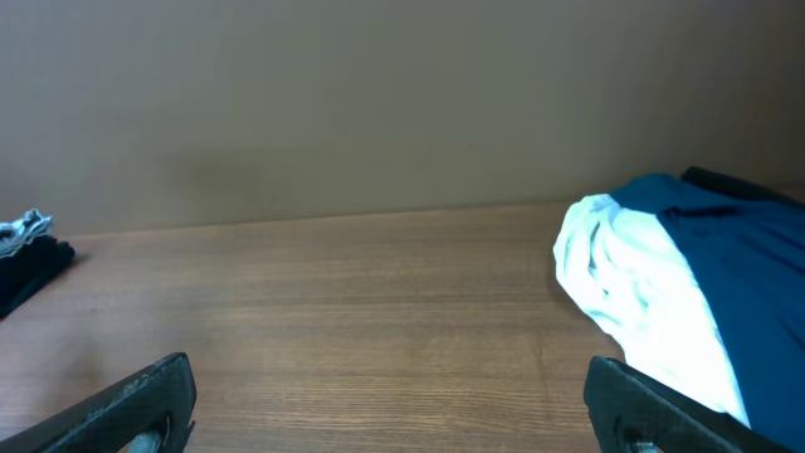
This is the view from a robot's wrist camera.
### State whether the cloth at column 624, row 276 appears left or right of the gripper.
right

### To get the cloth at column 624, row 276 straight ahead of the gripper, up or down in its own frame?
down

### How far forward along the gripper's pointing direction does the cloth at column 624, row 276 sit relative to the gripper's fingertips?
26.3 centimetres

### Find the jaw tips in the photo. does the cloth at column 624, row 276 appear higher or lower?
higher

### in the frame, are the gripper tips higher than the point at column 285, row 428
yes

